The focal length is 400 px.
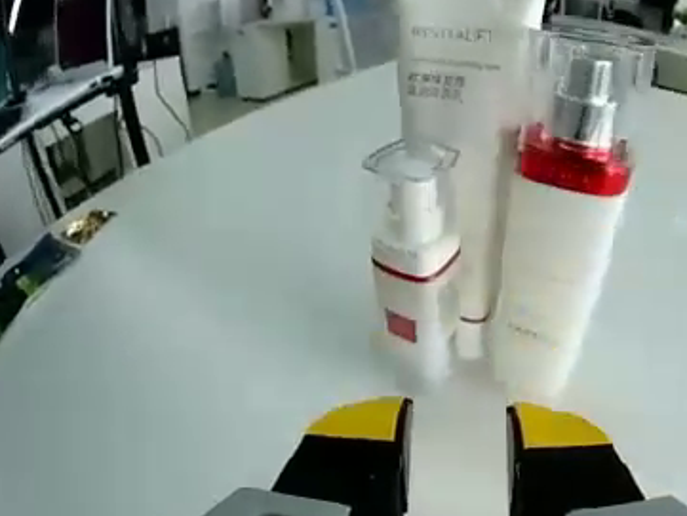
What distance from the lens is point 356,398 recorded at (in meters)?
0.197

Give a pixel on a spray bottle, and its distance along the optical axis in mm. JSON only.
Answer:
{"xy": [560, 240], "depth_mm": 114}

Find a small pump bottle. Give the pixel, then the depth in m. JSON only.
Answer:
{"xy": [413, 271], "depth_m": 0.140}

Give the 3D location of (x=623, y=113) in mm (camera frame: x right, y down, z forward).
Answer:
(80, -42, 91)

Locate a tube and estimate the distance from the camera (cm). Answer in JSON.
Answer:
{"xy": [469, 103], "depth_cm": 12.1}

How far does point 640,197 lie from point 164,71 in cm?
198.9

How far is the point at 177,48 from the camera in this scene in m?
3.744

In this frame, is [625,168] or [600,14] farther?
[600,14]

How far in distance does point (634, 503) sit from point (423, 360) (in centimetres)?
11.6

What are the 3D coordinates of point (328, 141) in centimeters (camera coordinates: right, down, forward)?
(-2.2, -14.0, 48.0)

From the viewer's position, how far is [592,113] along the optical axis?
0.307ft

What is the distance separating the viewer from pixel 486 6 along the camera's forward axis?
0.102m

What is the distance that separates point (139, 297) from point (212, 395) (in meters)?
0.124

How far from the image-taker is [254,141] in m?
0.519

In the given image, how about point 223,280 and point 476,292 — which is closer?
point 476,292

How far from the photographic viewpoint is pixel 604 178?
0.096 m

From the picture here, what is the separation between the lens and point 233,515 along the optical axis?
0.060 meters

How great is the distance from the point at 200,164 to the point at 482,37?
0.440 meters

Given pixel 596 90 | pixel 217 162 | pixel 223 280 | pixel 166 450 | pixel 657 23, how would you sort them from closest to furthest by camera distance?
pixel 596 90 < pixel 166 450 < pixel 223 280 < pixel 217 162 < pixel 657 23

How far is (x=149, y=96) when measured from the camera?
1.681 metres
